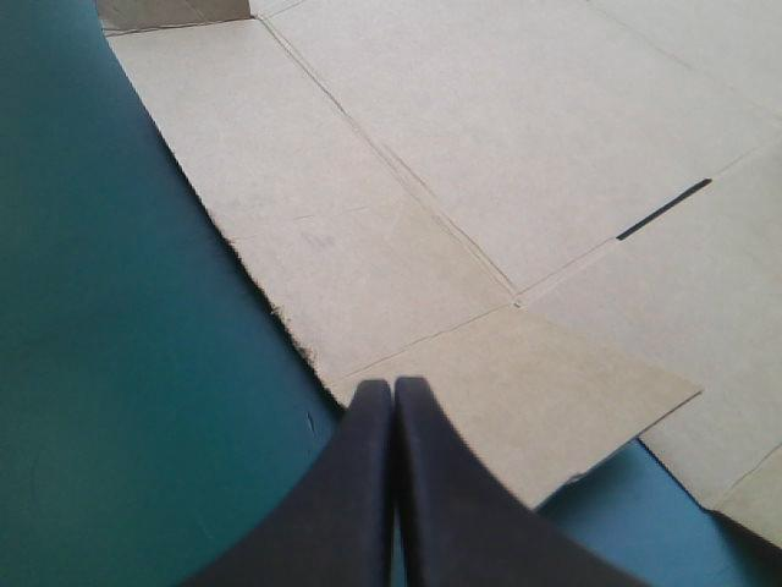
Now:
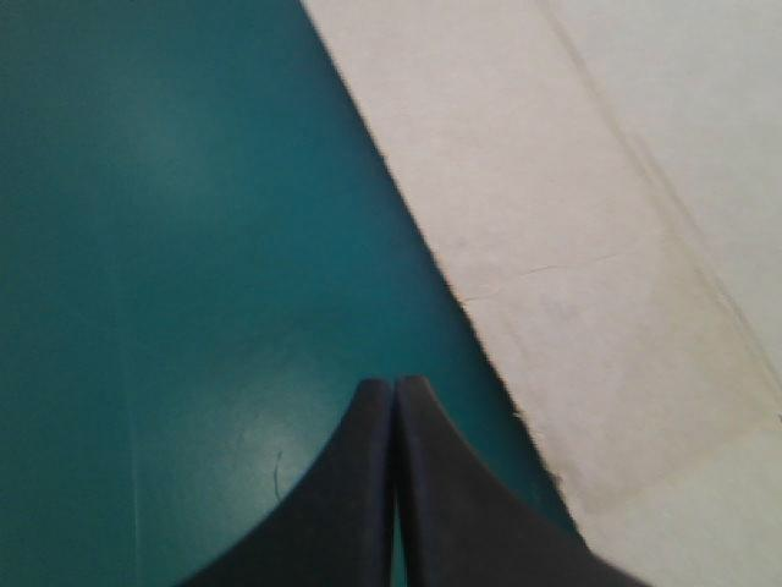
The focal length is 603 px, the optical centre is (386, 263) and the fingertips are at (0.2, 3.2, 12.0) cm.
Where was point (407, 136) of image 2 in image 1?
[195, 142]
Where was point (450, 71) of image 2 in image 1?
[236, 105]
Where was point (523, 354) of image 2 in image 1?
[283, 270]
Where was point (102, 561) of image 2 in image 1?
out of view
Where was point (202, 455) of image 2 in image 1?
out of view
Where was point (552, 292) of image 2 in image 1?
[312, 230]
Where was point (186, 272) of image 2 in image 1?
out of view
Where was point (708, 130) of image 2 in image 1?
[434, 132]
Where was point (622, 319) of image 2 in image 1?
[371, 244]
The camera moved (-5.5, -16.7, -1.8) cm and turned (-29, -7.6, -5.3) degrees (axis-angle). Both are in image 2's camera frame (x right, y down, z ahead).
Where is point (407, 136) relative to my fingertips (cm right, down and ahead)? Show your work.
Same point in image 1: (195, 142)
Lens distortion: small
Corrected for the turn = (195, 142) rotated by (29, 7.6, 5.3) degrees = (271, -256)
Shift in y = -256 − 136 = -392 px
Pixels from centre = -256 − 263 = -519 px
Depth = (focal length × move down − pixels from centre × move ahead) / shift = (603 × (-16.7) − (-519) × (-1.8)) / (-392) = (-10070.1 − 934.2) / (-392) = -11004.3 / (-392) = 28.1 cm
Right of the camera = (x − centre x) × depth / focal length = (407 − 386) × 28.1 / 603 = 1.0 cm
Down from the camera = (y − centre y) × depth / focal length = (136 − 263) × 28.1 / 603 = -5.9 cm
From the fingertips = (right, down, depth) − fingertips = (1.0, -5.9, 28.1) − (0.2, 3.2, 12.0) = (0.8, -9.1, 16.1) cm
Would closing now pinch that exact spot? no
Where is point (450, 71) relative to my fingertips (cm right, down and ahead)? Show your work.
Same point in image 1: (236, 105)
Lens distortion: small
Corrected for the turn = (236, 105) rotated by (29, 7.6, 5.3) degrees = (322, -317)
Shift in y = -317 − 71 = -388 px
Pixels from centre = -317 − 263 = -580 px
Depth = (focal length × move down − pixels from centre × move ahead) / shift = (603 × (-16.7) − (-580) × (-1.8)) / (-388) = (-10070.1 − 1044) / (-388) = -11114.1 / (-388) = 28.6 cm
Right of the camera = (x − centre x) × depth / focal length = (450 − 386) × 28.6 / 603 = 3.0 cm
Down from the camera = (y − centre y) × depth / focal length = (71 − 263) × 28.6 / 603 = -9.1 cm
From the fingertips = (right, down, depth) − fingertips = (3.0, -9.1, 28.6) − (0.2, 3.2, 12.0) = (2.8, -12.3, 16.6) cm
Would closing now pinch that exact spot? no
